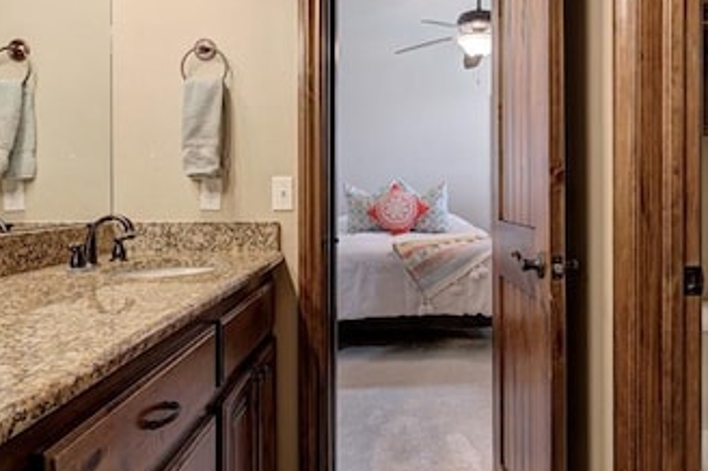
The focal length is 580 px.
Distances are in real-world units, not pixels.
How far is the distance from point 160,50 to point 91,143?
408 millimetres

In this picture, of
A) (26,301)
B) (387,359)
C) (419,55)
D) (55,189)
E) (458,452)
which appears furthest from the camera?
(419,55)

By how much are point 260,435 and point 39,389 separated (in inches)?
47.8

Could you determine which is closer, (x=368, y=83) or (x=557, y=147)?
(x=557, y=147)

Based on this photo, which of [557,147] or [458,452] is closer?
[557,147]

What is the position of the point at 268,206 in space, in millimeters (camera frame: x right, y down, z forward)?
(-301, -113, 2123)

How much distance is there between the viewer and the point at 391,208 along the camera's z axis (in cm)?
522

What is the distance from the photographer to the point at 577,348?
1562mm

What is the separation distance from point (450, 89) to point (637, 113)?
507 cm

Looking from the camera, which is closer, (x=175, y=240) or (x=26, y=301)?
(x=26, y=301)

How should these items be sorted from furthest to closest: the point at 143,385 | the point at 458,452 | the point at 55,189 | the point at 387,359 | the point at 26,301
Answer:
the point at 387,359 > the point at 458,452 > the point at 55,189 > the point at 26,301 > the point at 143,385

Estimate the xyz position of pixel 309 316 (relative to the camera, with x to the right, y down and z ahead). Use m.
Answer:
(-0.15, 0.28, 2.12)

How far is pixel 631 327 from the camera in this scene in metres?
1.20

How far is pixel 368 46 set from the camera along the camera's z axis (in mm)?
5801

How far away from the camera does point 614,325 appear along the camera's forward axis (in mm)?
1248

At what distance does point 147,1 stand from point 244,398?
143 centimetres

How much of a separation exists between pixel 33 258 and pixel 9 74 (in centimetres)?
54

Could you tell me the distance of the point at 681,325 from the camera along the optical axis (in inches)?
45.8

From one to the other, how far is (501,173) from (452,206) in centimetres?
439

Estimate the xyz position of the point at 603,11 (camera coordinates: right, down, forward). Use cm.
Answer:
(58, -52, 128)

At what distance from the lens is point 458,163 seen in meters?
6.12

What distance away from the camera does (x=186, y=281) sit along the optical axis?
1.49 metres

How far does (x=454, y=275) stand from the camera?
13.4 ft
